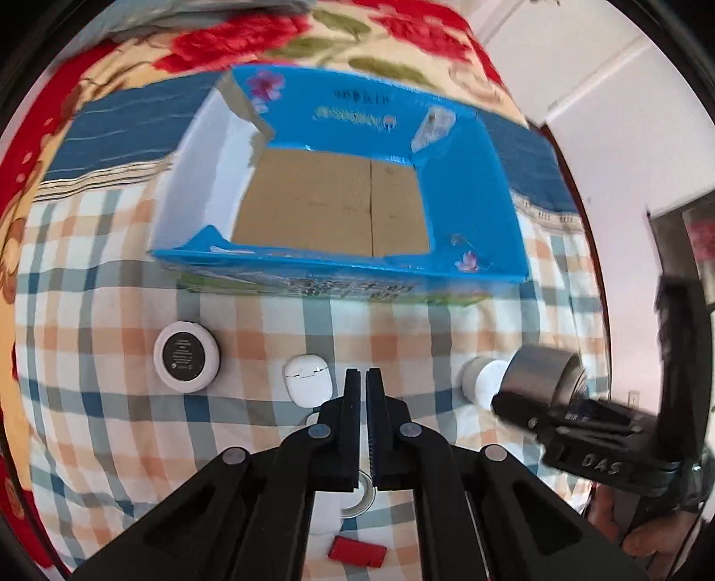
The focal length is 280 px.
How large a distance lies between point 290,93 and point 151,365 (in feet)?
1.130

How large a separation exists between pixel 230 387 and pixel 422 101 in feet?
1.317

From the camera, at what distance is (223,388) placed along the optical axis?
0.793ft

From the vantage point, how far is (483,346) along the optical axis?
0.324 meters

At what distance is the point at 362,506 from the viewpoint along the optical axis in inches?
9.68

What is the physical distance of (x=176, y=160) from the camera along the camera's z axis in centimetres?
16.8

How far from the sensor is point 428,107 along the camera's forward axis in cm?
28.1

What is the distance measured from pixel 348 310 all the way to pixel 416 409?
138mm

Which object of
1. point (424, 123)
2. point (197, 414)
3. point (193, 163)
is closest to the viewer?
point (193, 163)

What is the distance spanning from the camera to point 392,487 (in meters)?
0.065

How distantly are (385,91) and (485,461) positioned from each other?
0.364 metres

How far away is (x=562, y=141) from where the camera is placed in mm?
1312

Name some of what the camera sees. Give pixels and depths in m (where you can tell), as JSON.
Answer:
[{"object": "white wall", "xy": [603, 80]}, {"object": "strainer cup", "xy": [542, 375]}, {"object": "round white-rimmed black compact", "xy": [187, 356], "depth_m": 0.224}, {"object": "white earbud case", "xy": [309, 380], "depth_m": 0.263}, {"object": "open blue carton", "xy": [335, 206], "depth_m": 0.315}, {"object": "tape roll", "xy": [363, 490]}]

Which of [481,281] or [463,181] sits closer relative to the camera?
[481,281]

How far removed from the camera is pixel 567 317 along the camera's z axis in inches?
13.52

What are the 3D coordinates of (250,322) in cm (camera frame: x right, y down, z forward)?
(-10.9, 2.0, 26.1)

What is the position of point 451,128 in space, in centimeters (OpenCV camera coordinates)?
(12.6, -23.9, 30.5)

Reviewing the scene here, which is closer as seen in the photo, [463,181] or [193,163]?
[193,163]
